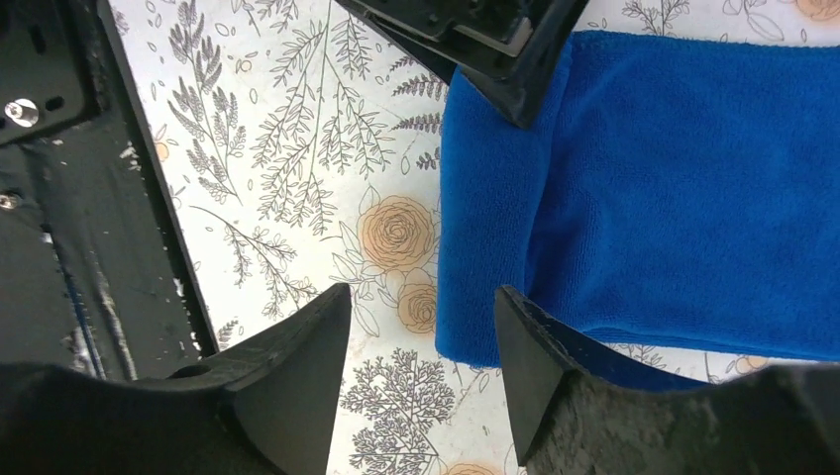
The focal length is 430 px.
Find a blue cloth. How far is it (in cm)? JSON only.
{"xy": [649, 210], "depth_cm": 20.0}
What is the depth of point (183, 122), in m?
0.231
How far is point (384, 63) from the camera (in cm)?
22.2
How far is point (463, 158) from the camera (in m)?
0.186
